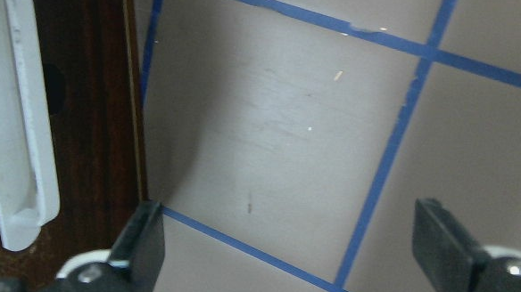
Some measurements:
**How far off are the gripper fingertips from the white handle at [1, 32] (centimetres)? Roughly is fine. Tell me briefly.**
Looks like 21 centimeters.

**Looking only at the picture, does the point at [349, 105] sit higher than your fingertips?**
Yes.

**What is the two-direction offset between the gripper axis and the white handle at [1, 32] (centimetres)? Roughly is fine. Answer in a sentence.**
Go 17 centimeters left and 6 centimeters up.

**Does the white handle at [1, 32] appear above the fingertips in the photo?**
Yes.

